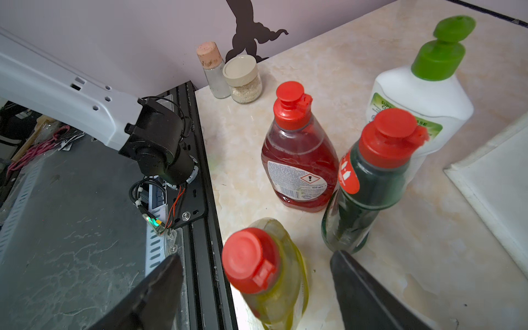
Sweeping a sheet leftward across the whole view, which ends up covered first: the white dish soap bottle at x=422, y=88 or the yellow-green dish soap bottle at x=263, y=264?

The white dish soap bottle

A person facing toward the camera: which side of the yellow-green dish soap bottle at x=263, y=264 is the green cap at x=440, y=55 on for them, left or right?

Left

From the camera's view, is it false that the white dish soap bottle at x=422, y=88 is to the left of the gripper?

Yes

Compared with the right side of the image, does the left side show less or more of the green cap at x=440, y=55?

Less

